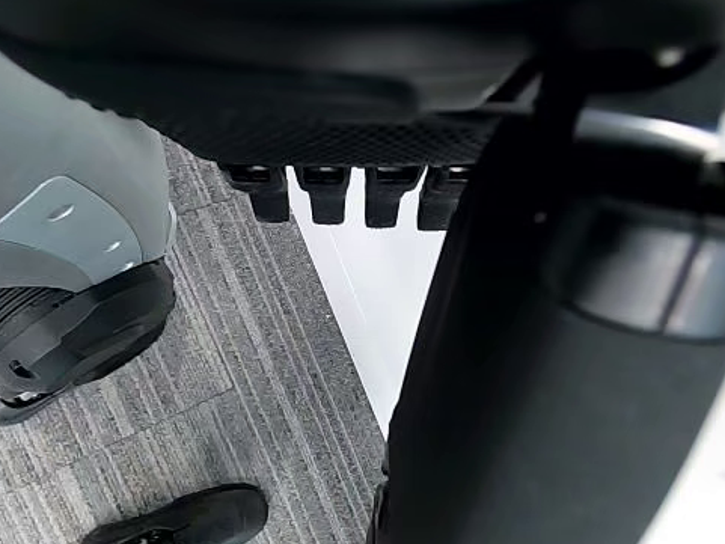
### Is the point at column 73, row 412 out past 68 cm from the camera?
Nope

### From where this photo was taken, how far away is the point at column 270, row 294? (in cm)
55.4 cm

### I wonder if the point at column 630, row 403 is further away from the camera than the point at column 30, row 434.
Nope

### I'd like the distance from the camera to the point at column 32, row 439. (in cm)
46.8 cm

